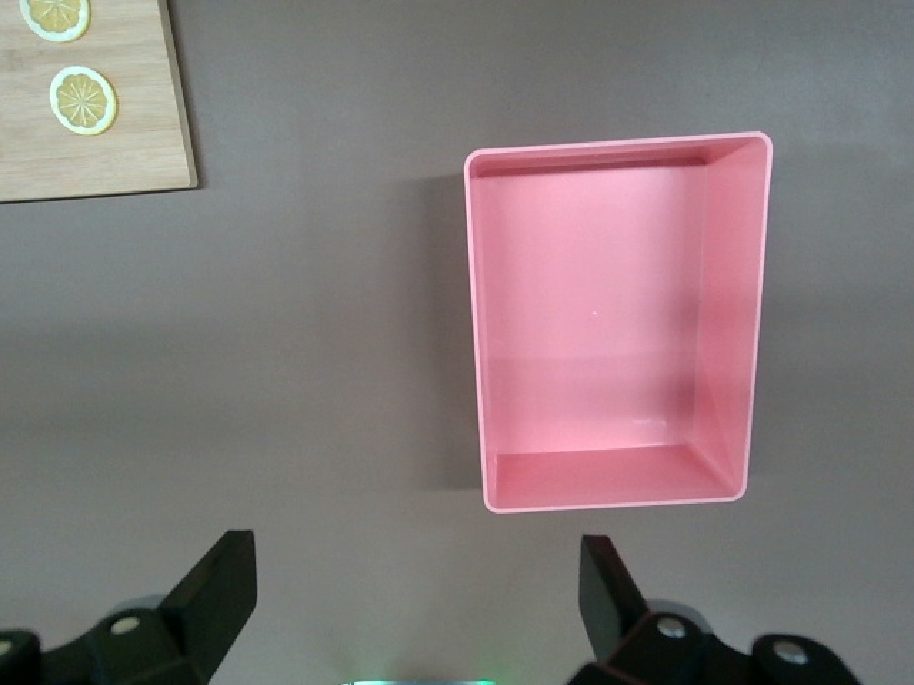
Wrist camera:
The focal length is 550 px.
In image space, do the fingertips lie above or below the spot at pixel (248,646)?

The fingertips appear above the spot at pixel (248,646) in the photo.

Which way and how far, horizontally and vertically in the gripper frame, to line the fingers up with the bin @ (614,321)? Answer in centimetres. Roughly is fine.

Move 17cm to the right and 4cm up.

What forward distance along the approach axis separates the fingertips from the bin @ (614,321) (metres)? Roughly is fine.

About 0.41m along the axis.

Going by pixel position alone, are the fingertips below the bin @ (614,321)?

Yes.

